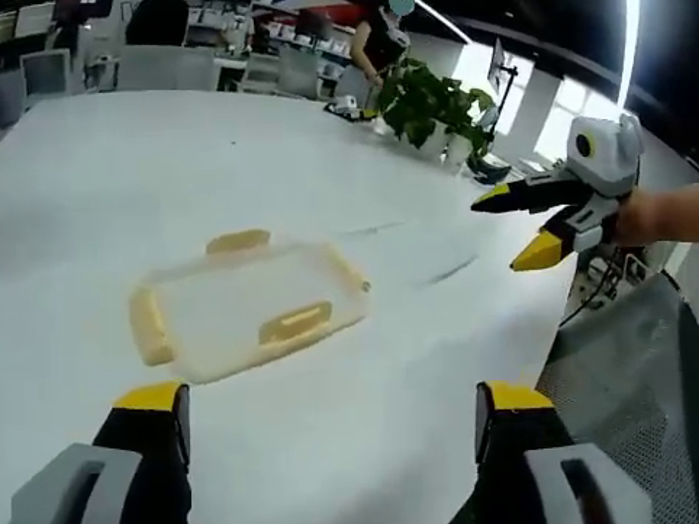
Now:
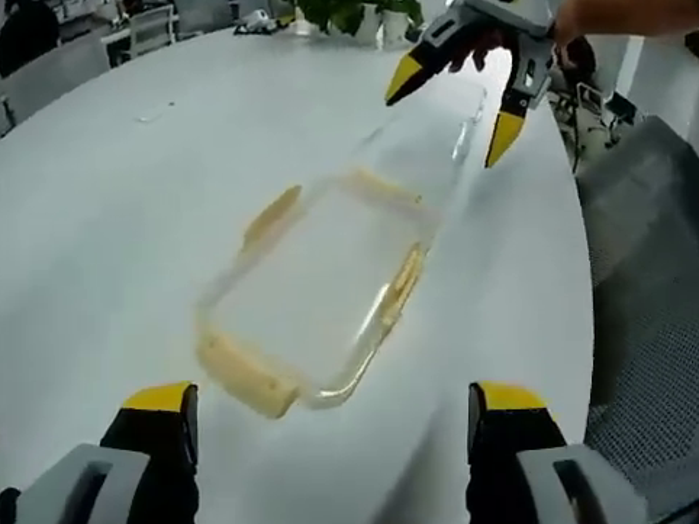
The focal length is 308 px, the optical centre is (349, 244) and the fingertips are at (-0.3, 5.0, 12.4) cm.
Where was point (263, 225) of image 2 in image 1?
[225, 248]
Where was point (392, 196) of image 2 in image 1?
[343, 275]
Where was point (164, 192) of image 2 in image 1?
[186, 197]
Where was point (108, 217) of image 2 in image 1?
[137, 192]
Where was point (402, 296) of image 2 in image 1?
[293, 340]
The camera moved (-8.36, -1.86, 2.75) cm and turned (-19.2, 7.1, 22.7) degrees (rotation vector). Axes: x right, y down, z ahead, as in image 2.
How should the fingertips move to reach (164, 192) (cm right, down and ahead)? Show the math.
Same point in image 1: (186, 197)
Lens distortion: significant, but it mostly cancels in the depth
With the camera's turn undone = (186, 197) rotated by (19.2, -7.1, -22.7) degrees = (89, 166)
Disparity in x = 89 − 164 = -75 px
Pixels from centre = 89 − 349 = -260 px
Depth = (focal length × move right − pixels from centre × move ahead) ÷ disparity = (308 × (-8.36) − (-260) × 2.75) ÷ (-75) = (-2574.88 − (-715)) ÷ (-75) = -1859.88 ÷ (-75) = 24.8 cm
Right of the camera ≈ -17.3 cm
Down from the camera ≈ -4.8 cm
Offset = (right, down, depth) − fingertips = (-17.3, -4.8, 24.8) − (-0.3, 5.0, 12.4) = (-17.0, -9.8, 12.4) cm
Would closing now pinch that exact spot? no
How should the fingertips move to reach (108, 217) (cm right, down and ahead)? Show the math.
Same point in image 1: (137, 192)
Lens distortion: significant, but it mostly cancels in the depth
With the camera's turn undone = (137, 192) rotated by (19.2, -7.1, -22.7) degrees = (30, 183)
Disparity in x = 30 − 108 = -78 px
Pixels from centre = 30 − 349 = -319 px
Depth = (focal length × move right − pixels from centre × move ahead) ÷ disparity = (308 × (-8.36) − (-319) × 2.75) ÷ (-78) = (-2574.88 − (-877.25)) ÷ (-78) = -1697.63 ÷ (-78) = 21.8 cm
Right of the camera ≈ -22.2 cm
Down from the camera ≈ -2.5 cm
Offset = (right, down, depth) − fingertips = (-22.2, -2.5, 21.8) − (-0.3, 5.0, 12.4) = (-21.9, -7.5, 9.4) cm
Would closing now pinch that exact spot? no
